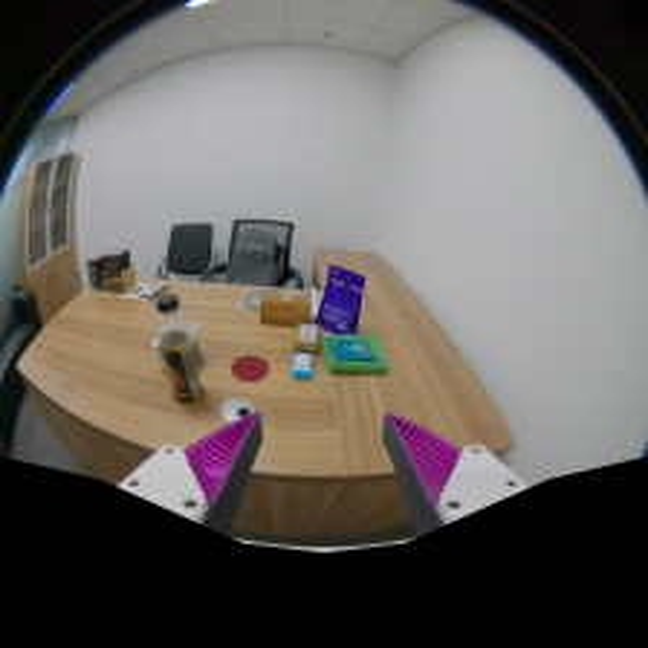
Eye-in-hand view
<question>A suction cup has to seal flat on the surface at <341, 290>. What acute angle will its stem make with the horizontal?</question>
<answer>10 degrees.</answer>
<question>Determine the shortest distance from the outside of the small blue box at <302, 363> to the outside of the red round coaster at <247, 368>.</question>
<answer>5.9 cm.</answer>
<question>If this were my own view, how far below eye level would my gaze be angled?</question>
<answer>31 degrees.</answer>
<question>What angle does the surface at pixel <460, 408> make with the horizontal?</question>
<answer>0 degrees.</answer>
